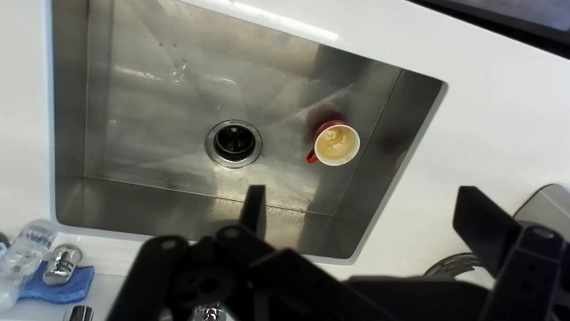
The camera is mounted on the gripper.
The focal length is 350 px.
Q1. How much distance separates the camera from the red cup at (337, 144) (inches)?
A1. Around 29.1 in.

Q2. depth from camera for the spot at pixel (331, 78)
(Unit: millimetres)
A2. Somewhere near 690 mm.

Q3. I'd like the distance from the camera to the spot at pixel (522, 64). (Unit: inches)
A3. Around 21.2 in.

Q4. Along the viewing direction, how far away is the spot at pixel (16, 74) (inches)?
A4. Roughly 18.1 in.

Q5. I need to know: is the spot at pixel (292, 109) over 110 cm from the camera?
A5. no

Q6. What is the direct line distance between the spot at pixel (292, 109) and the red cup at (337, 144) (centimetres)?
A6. The distance is about 12.0 cm.

